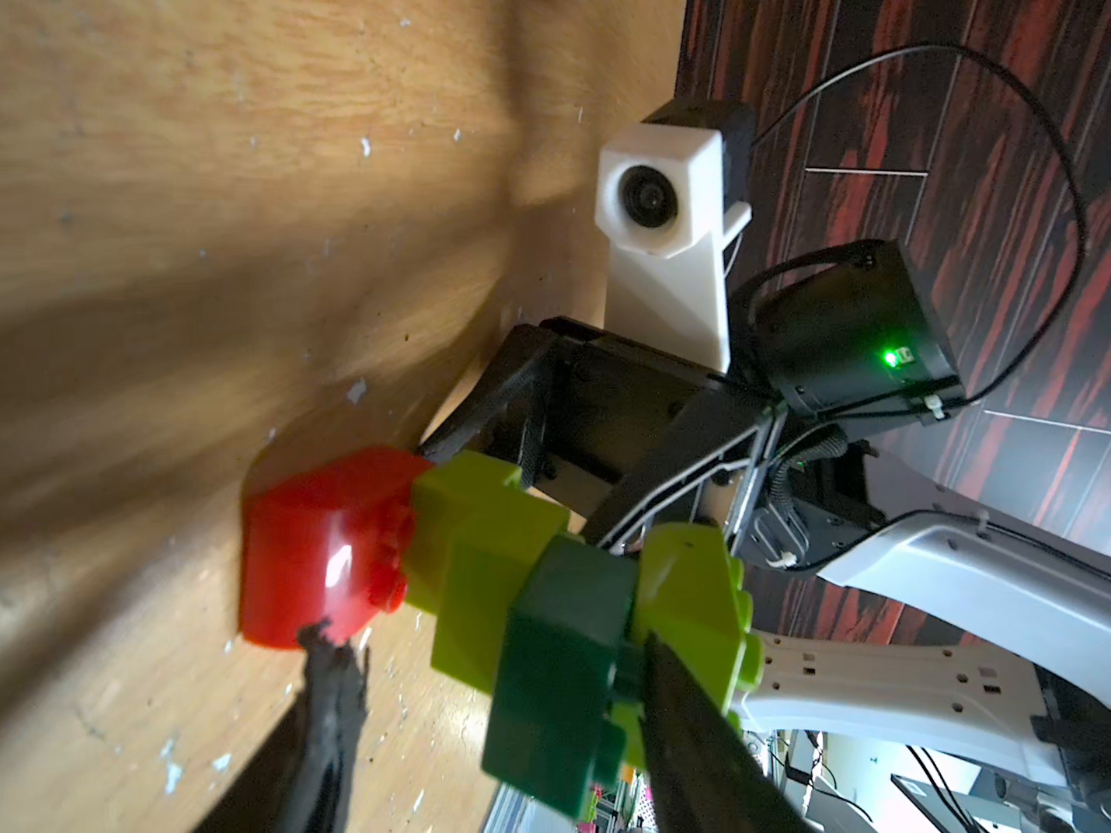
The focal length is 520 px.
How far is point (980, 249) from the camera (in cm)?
53.7
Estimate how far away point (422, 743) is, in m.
0.228
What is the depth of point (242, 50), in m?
0.092
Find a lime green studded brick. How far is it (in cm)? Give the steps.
Pixel: (485, 530)
Endpoints: (436, 625), (508, 464)
Size in pixels = sqrt((508 - 436)^2 + (625 - 464)^2) = 176 px
Actual size: about 4.3 cm
Depth = focal length * actual size / size in pixels = 520 * 4.3 / 176 = 12.7 cm
